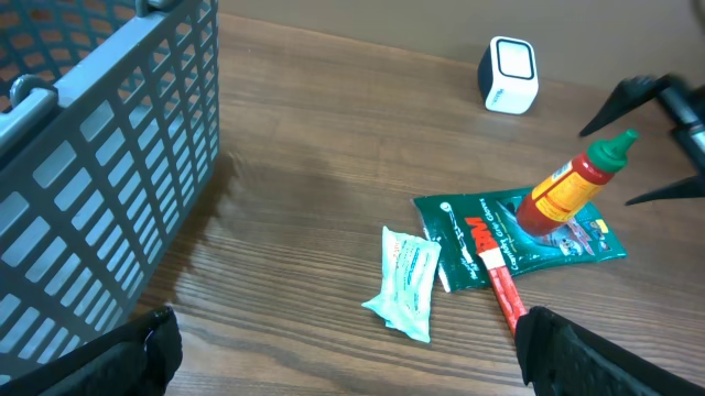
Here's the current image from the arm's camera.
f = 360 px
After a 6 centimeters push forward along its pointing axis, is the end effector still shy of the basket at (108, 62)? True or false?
true
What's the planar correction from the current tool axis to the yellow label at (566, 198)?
Move the gripper 0.256 meters to the right and 0.115 meters down.
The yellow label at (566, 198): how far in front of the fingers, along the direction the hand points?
0.314 meters in the pointing direction.
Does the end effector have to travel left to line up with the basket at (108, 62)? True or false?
true
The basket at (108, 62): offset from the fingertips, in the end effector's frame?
The fingertips will meet the basket at (108, 62) after a gripper-frame move of 0.129 meters to the left, 0.055 meters up and 0.129 meters forward.
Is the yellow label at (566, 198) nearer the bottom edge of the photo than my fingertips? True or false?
False.
